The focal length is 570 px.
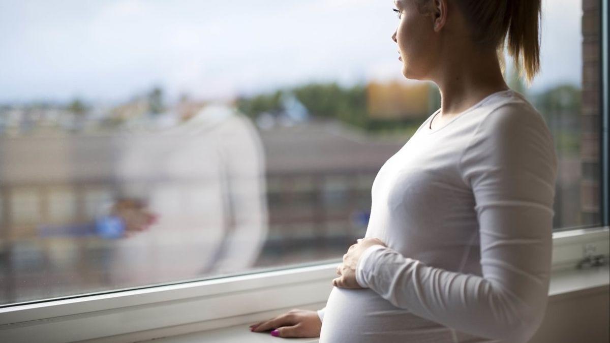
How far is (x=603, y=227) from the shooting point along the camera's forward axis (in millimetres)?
1939

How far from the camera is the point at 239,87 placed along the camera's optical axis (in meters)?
2.68

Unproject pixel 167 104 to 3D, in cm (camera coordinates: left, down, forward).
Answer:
(52, -25, 213)

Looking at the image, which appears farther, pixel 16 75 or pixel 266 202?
pixel 266 202

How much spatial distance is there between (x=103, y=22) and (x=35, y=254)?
2.23 feet

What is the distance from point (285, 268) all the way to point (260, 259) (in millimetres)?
994

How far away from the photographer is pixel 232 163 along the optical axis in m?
2.45

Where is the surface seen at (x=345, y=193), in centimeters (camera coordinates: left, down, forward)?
(-33, 18, 460)

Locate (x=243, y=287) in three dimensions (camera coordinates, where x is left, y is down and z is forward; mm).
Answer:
(145, 274, 1341)

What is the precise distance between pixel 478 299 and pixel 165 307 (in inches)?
28.1

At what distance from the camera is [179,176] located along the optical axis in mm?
2314

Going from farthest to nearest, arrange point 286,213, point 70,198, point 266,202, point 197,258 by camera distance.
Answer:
point 286,213
point 266,202
point 197,258
point 70,198

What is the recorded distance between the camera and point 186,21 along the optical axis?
1996mm

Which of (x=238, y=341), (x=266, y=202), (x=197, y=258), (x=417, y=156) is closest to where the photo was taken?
(x=417, y=156)

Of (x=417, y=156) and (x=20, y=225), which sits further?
(x=20, y=225)

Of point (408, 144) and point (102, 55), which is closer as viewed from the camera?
point (408, 144)

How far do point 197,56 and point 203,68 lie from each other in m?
0.09

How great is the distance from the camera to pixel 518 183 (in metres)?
0.81

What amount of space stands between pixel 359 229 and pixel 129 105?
322 cm

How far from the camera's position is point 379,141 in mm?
4457

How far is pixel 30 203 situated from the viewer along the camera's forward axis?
1.35m

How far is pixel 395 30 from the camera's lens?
1.07 meters

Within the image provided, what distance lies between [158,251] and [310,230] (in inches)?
90.0
